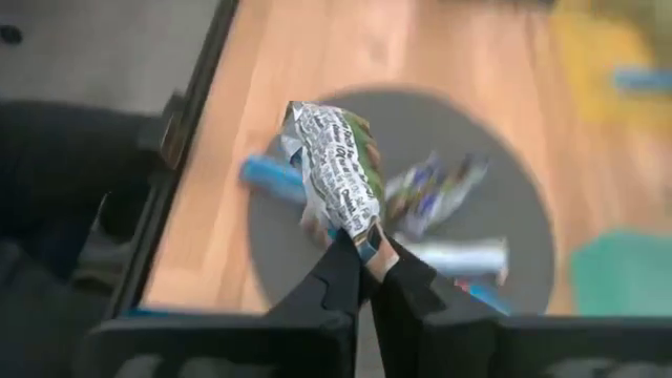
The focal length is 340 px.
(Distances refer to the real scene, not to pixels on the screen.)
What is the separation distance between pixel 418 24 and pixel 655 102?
34.9cm

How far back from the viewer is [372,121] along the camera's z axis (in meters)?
0.453

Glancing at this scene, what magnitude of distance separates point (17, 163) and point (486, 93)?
0.771 m

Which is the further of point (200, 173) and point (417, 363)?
point (200, 173)

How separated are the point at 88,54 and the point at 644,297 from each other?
1877mm

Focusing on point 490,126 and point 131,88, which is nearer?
point 490,126

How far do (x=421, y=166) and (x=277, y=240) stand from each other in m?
0.201

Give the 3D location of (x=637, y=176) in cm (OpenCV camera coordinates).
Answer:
(42.5, -1.4, 47.3)

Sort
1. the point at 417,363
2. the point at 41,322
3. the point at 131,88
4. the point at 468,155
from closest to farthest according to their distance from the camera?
the point at 417,363 → the point at 468,155 → the point at 41,322 → the point at 131,88

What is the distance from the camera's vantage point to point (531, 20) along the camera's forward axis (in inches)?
22.69

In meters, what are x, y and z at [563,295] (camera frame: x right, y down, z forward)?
(0.266, 0.126, 0.392)

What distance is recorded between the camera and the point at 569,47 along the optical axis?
55.5cm

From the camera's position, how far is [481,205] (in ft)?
1.388

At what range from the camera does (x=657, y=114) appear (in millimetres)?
494

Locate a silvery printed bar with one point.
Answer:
(335, 180)

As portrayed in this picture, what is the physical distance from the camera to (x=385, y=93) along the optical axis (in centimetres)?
47.3

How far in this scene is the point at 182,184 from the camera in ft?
1.286

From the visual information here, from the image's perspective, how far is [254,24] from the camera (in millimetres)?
503
